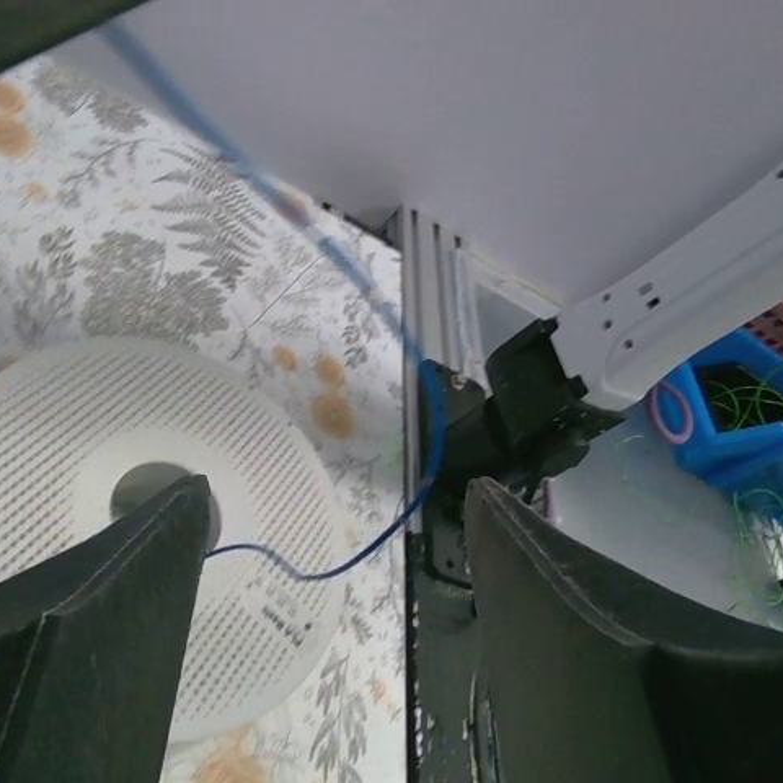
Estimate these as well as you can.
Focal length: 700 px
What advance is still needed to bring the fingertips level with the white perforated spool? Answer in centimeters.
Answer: 13.5
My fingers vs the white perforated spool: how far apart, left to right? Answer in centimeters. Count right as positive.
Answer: -11.5
